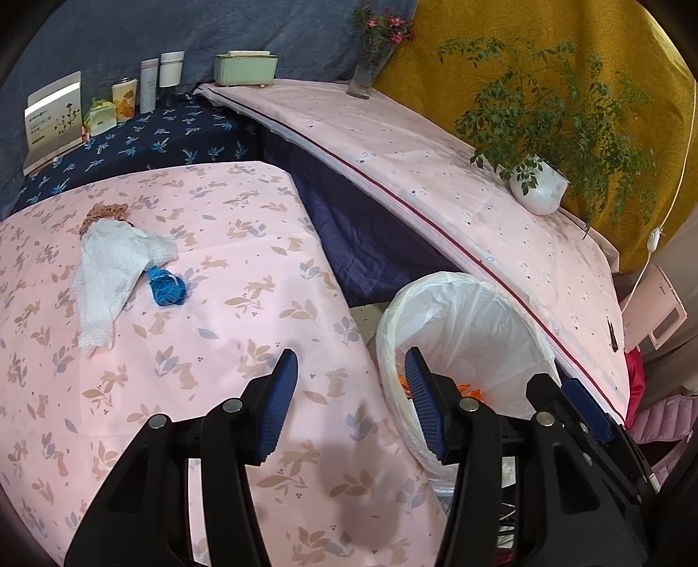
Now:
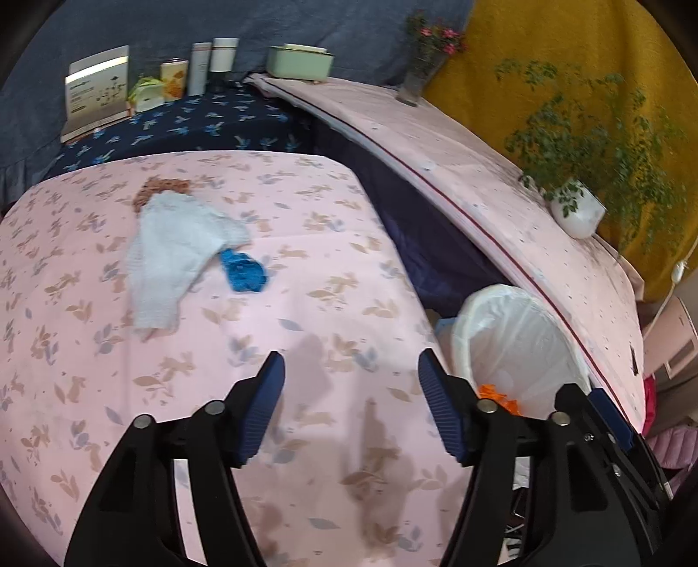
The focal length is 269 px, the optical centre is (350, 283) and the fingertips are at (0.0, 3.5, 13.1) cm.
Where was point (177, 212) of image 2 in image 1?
[109, 237]
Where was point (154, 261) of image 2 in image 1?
[93, 285]
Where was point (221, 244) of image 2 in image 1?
[147, 263]
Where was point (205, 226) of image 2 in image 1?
[132, 248]
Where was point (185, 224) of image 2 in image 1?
[115, 249]
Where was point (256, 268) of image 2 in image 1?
[175, 282]
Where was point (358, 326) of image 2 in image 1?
[273, 330]
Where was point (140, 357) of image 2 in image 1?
[87, 373]
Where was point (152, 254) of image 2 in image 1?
[92, 279]
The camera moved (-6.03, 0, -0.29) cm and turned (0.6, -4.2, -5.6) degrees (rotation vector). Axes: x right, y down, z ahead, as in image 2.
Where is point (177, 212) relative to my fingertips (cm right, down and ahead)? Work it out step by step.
Match in image 1: (109, 237)
Lens distortion: too large to triangulate
Depth by eye ≈ 20.4 cm
Right of the camera ≈ -15.8 cm
Down from the camera ≈ -6.6 cm
Offset = (right, down, depth) - fingertips = (-15.8, -6.6, 20.4) - (0.0, 3.5, 13.1) = (-15.8, -10.1, 7.3) cm
Between the fingers? no
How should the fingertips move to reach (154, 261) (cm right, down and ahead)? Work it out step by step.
Match in image 1: (93, 285)
Lens distortion: too large to triangulate
Depth by eye ≈ 18.7 cm
Right of the camera ≈ -16.9 cm
Down from the camera ≈ -1.9 cm
Offset = (right, down, depth) - fingertips = (-16.9, -1.9, 18.7) - (0.0, 3.5, 13.1) = (-16.9, -5.4, 5.6) cm
Between the fingers? no
